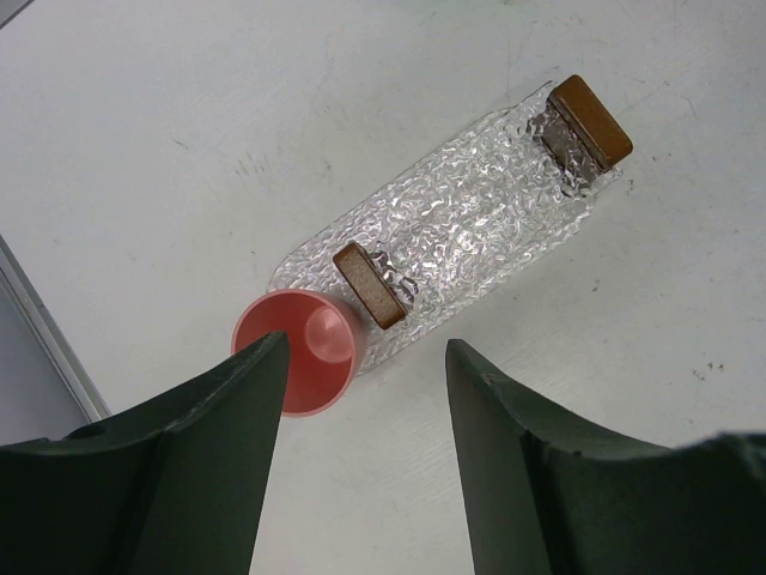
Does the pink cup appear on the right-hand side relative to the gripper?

no

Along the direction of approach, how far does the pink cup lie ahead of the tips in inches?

about 5.4 inches

